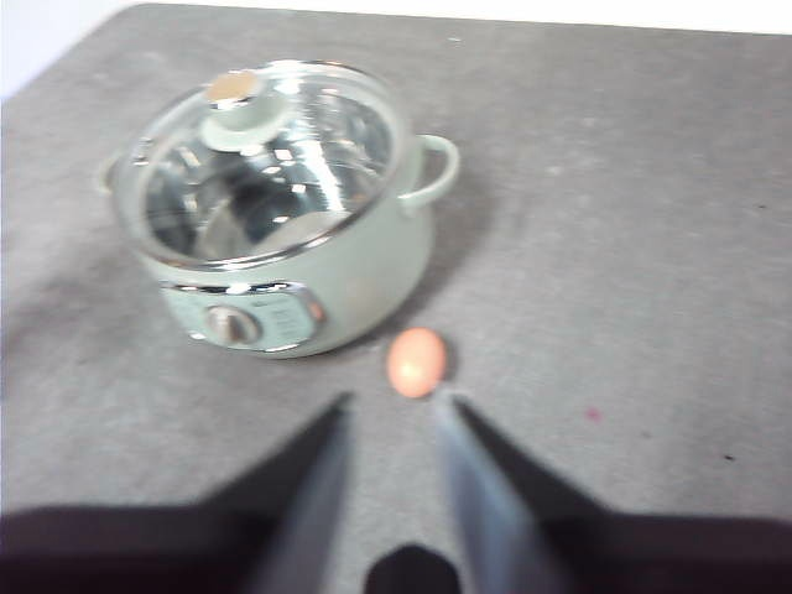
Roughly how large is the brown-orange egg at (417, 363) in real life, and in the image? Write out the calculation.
Actual span: about 5.3 cm
Edges: (417, 328), (417, 396)
Apparent span = 396 - 328 = 68 px
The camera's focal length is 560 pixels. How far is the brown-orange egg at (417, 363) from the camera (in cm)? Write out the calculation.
Distance from the camera = focal length * actual span / apparent span = 560 * 5.3 / 68 = 43.6 cm
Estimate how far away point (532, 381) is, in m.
0.432
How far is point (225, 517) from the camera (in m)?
0.057
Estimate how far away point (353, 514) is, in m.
0.395
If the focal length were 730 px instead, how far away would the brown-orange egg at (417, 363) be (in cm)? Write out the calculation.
Distance from the camera = focal length * actual span / apparent span = 730 * 5.3 / 68 = 56.9 cm
